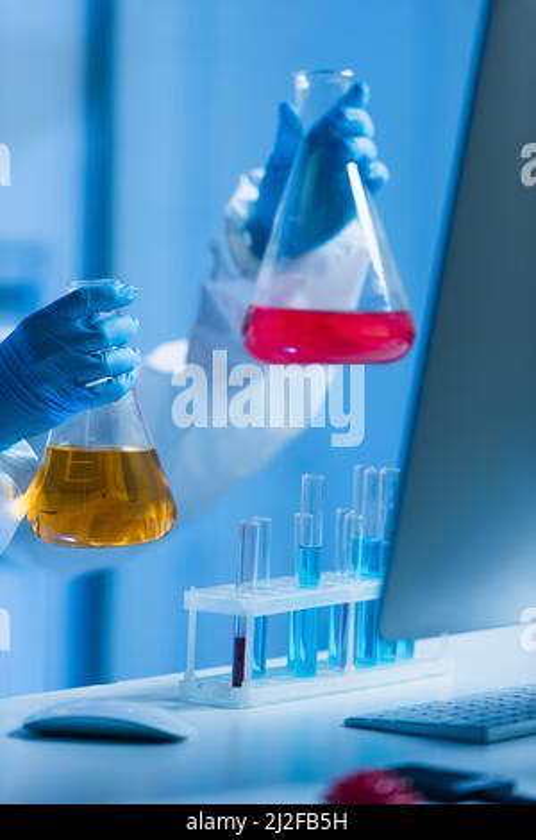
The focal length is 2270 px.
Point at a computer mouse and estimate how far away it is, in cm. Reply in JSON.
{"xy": [109, 721], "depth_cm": 151.5}
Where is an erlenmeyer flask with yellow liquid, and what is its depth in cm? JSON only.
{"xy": [102, 481], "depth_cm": 165.5}
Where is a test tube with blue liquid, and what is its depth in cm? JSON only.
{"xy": [308, 576], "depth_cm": 171.4}
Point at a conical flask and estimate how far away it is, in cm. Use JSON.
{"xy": [327, 252], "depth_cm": 150.4}
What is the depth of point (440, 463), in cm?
138.2
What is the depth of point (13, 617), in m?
2.56
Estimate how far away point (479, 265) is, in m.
1.36
